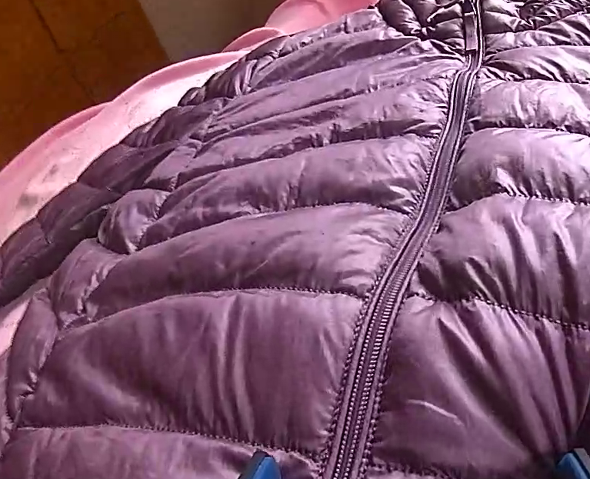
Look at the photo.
distance from camera to point (x=80, y=401)? Tell me briefly.
It's roughly 16.0 centimeters from the lens.
In three-dimensional space, how far apart are point (x=80, y=401) and point (x=118, y=102)? Tell me briefly.
It's about 55.1 centimeters.
How much more depth does point (x=195, y=17) have than point (x=41, y=151)? Tell me briefly.
About 76.1 centimeters further away.
Give me the range from the camera to point (x=535, y=424). Tell me briefly.
Somewhere near 9.6 centimeters.
In this image, which is closer: point (x=301, y=420) or point (x=118, y=102)? Tell me briefly.
Closer: point (x=301, y=420)
how far point (x=388, y=320) from point (x=535, y=424)
Tell me briefly.
roughly 5.1 centimeters
